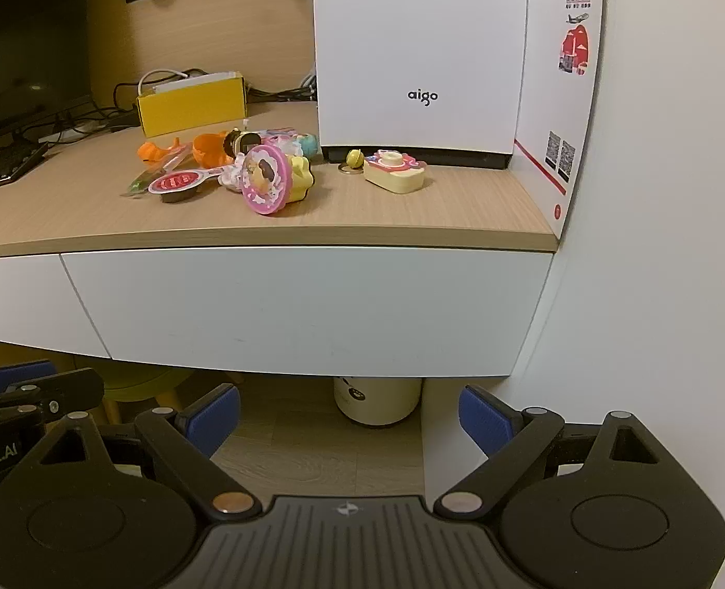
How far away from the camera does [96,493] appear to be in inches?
1.86

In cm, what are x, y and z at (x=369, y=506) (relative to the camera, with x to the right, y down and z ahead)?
(0.1, 3.2, 5.3)

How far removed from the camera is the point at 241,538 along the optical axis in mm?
45

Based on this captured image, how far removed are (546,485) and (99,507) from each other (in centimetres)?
7.5

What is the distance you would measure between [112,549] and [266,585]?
2.2 cm

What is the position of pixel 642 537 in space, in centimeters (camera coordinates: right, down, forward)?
(4.2, 3.6, 3.8)

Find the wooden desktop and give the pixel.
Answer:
(394, 206)

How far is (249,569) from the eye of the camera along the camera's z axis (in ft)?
0.128

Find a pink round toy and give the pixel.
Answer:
(267, 180)

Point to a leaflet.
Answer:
(561, 81)

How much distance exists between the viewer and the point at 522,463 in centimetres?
6.7

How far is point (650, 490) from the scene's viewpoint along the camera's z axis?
0.049 metres

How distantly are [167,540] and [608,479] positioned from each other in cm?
7.4

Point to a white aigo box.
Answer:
(420, 45)

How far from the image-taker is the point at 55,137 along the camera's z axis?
0.690 m

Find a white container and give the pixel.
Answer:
(376, 401)

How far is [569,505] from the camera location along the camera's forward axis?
5.0 cm

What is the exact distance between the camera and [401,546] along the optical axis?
4.5 centimetres

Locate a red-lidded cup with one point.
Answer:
(176, 185)
